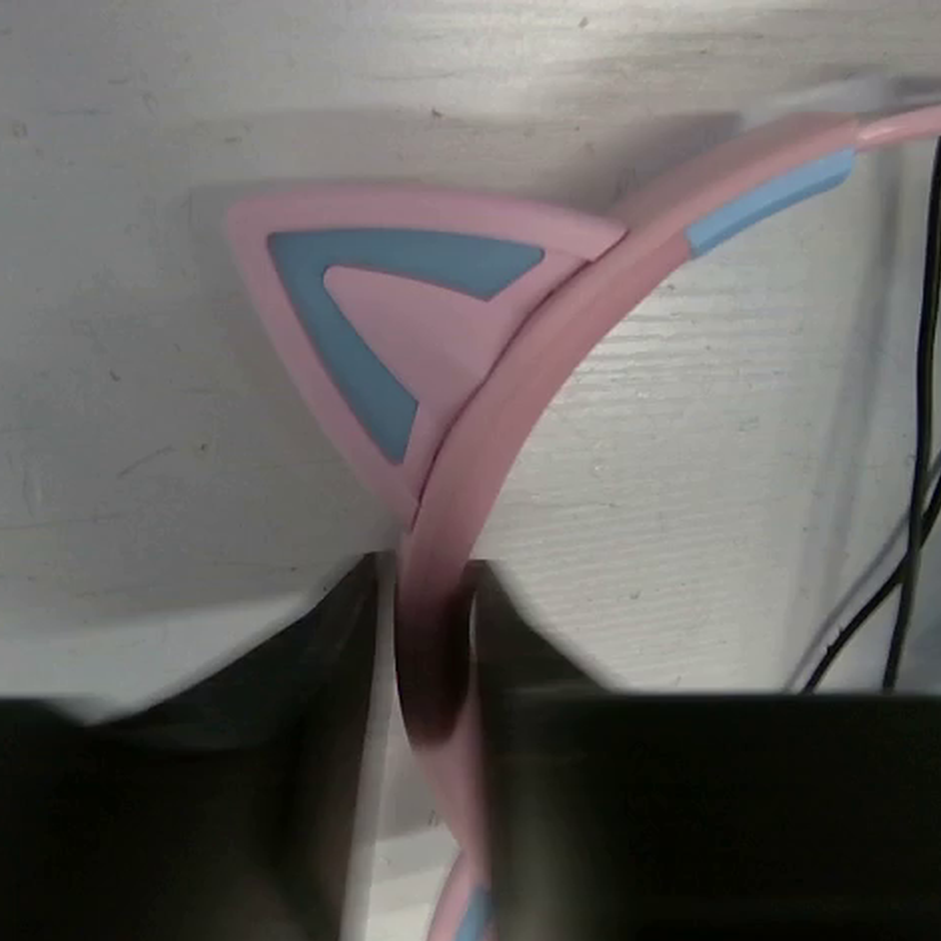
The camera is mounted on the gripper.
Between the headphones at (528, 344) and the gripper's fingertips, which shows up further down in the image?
The gripper's fingertips are further down in the image.
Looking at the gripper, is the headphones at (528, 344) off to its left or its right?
My answer: right.
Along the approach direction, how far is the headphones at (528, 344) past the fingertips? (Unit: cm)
Estimated 0.9 cm.
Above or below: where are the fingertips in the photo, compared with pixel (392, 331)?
The fingertips appear below pixel (392, 331) in the photo.
